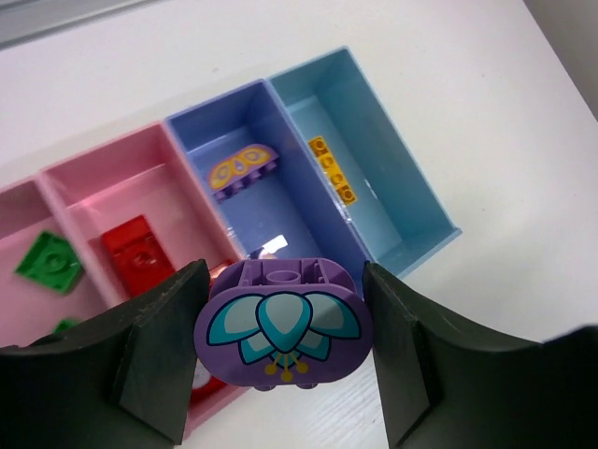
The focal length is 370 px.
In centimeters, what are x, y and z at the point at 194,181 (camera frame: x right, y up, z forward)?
(-6.6, 2.7, 22.4)

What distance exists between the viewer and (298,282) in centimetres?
13.8

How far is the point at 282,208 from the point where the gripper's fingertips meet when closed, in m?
0.163

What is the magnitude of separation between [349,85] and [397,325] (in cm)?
23.9

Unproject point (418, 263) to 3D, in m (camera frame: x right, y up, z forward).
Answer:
(0.081, -0.027, 0.257)

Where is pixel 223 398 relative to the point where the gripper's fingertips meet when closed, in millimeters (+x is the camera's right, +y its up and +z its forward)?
(-38, -80, 56)

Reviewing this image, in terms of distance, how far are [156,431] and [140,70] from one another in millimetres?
288

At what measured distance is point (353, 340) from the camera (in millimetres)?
124

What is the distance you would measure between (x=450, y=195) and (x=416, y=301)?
0.973 ft

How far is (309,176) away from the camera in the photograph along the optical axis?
0.260 meters

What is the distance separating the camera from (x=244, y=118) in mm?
295

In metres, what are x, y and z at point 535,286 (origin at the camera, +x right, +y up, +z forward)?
(0.243, -0.064, 0.378)

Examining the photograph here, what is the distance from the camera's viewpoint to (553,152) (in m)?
0.423

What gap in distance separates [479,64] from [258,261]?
397mm

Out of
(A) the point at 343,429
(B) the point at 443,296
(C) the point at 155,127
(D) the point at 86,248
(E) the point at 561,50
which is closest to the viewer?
(D) the point at 86,248

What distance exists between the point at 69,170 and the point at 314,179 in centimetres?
15.3

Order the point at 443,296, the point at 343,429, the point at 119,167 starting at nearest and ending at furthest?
the point at 119,167
the point at 343,429
the point at 443,296

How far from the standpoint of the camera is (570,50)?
0.482 m

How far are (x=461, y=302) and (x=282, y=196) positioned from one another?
0.198 meters

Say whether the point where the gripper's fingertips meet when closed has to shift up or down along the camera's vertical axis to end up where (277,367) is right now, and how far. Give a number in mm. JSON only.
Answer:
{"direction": "down", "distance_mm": 29}

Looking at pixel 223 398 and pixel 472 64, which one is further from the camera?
pixel 472 64

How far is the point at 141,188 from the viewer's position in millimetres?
279

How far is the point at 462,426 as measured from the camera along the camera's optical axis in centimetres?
6.4

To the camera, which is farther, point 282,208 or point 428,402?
point 282,208

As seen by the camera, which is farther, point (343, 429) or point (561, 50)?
point (561, 50)

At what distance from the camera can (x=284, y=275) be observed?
0.476ft

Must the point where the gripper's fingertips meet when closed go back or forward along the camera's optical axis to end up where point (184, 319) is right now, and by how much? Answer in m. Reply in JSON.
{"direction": "back", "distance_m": 0.034}
